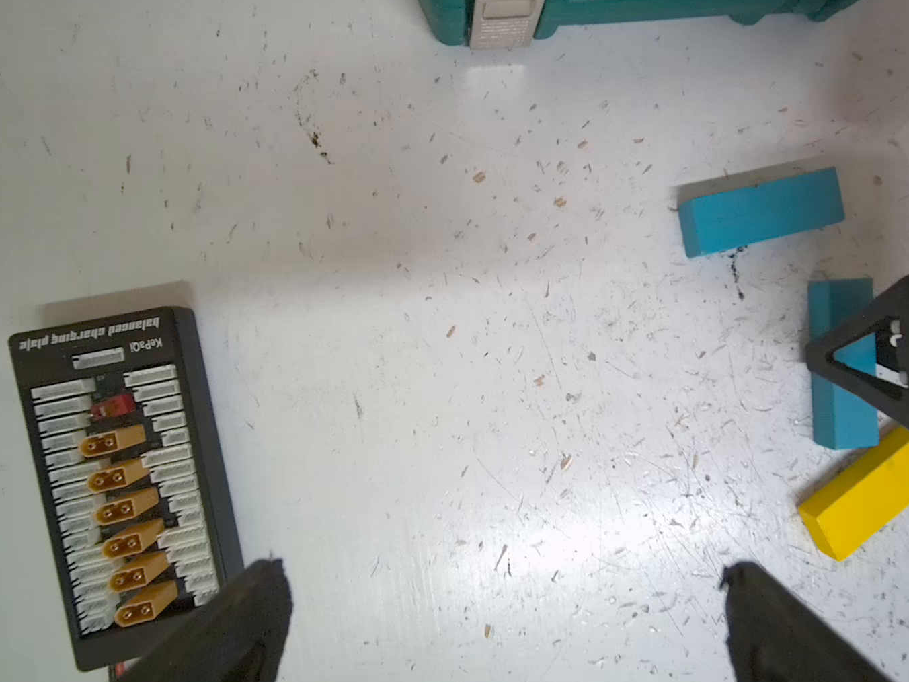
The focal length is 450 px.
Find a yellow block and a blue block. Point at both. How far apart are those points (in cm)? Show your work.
Yellow block: at (904, 467), depth ≈ 26.5 cm
Blue block: at (787, 206), depth ≈ 25.0 cm
Offset across the image ≈ 16.1 cm
Depth offset = 26.5 - 25.0 = 1.5 cm
Straight-line distance = √(offset across the image² + depth offset²) = √(16.1² + 1.5²) = 16.2 cm
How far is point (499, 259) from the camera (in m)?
0.243
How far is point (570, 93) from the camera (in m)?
0.247
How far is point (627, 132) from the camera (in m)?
0.252
